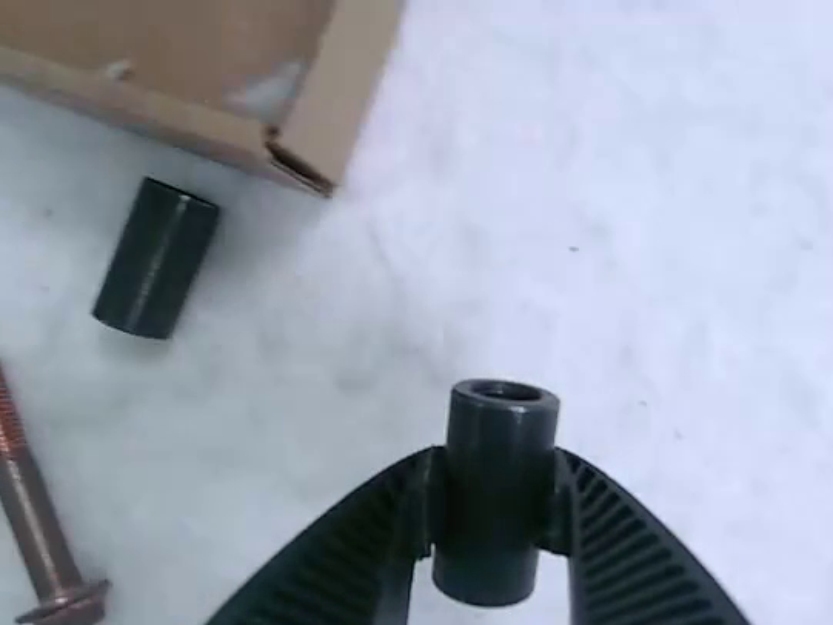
End to end, the loose sleeve at (154, 259) spans about 3.4 cm.
Comparing the held sleeve at (501, 516) and the loose sleeve at (154, 259), the smaller distance from the camera belongs to the held sleeve.
From the loose sleeve at (154, 259) to the held sleeve at (501, 516) it is 9.9 cm.
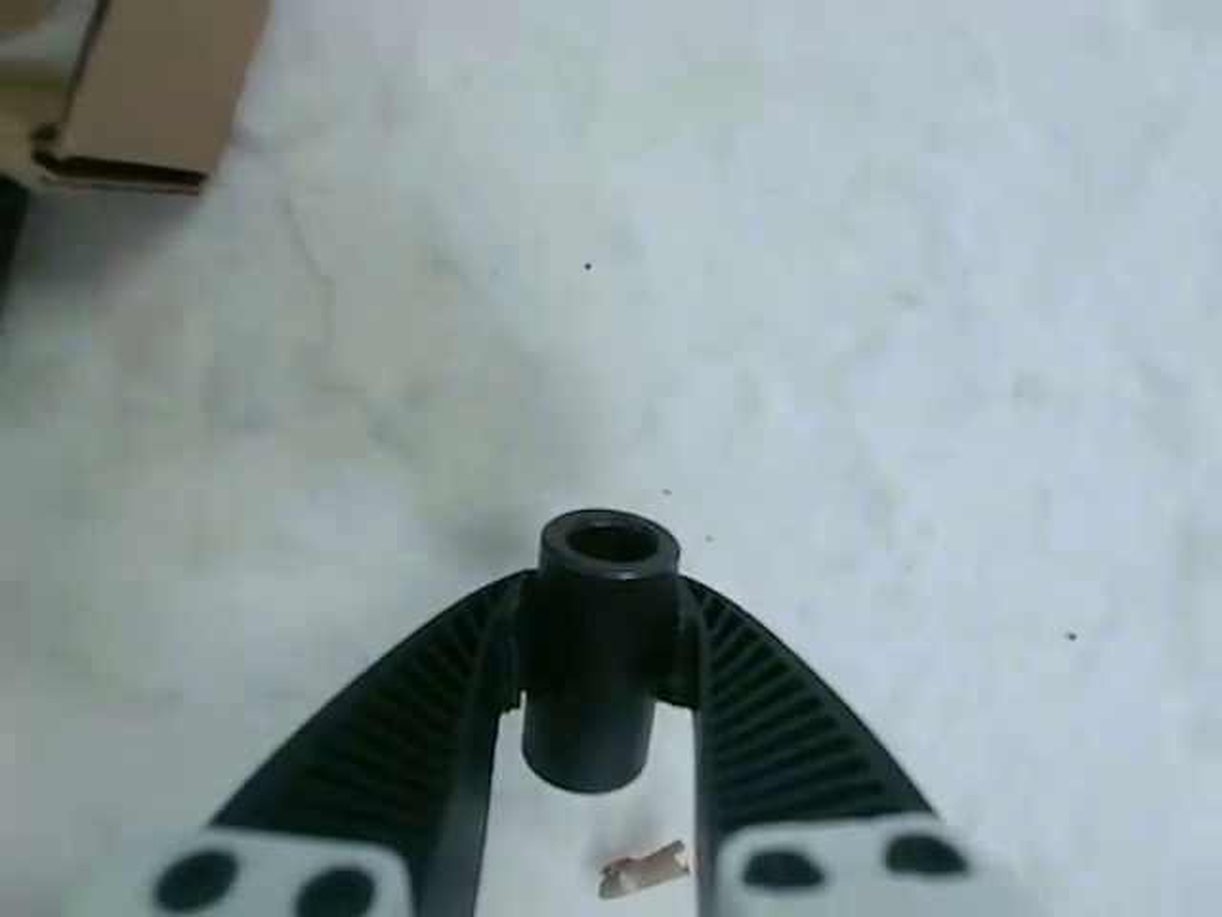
End to end, the upright black sleeve at (602, 642) spans about 4.0 cm.
Comparing the small copper scrap at (638, 874) and the upright black sleeve at (602, 642), the smaller distance from the camera belongs to the upright black sleeve.
From the small copper scrap at (638, 874) to the upright black sleeve at (602, 642) it is 7.2 cm.
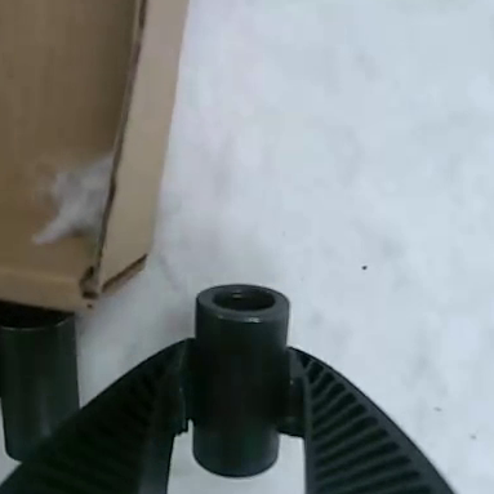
End to end, the sleeve at (241, 337) spans about 3.9 cm.
